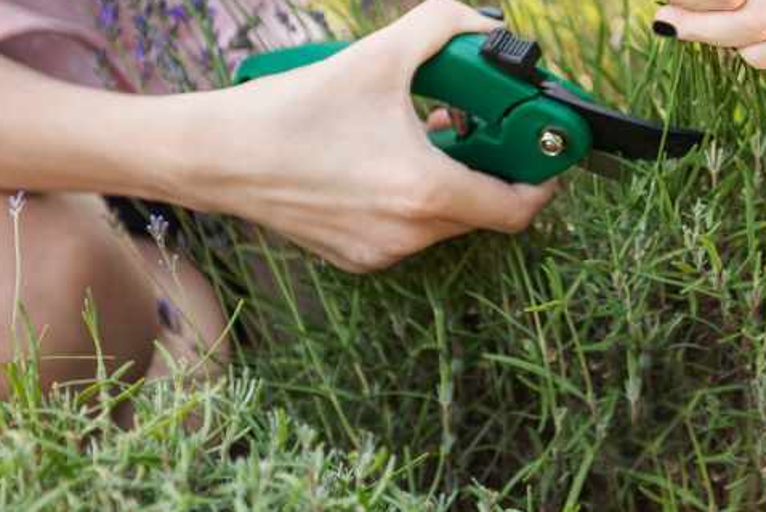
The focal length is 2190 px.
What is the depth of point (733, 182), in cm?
93.1
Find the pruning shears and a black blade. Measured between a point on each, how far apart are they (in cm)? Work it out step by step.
Pruning shears: at (507, 109), depth ≈ 91.6 cm
Black blade: at (625, 129), depth ≈ 89.6 cm
Gap in the image plane ≈ 4.9 cm
Depth gap = 91.6 - 89.6 = 2.0 cm
Straight-line distance = √(gap in the image plane² + depth gap²) = √(4.9² + 2.0²) = 5.3 cm
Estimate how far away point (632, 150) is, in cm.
90.6
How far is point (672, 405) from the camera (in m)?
0.956
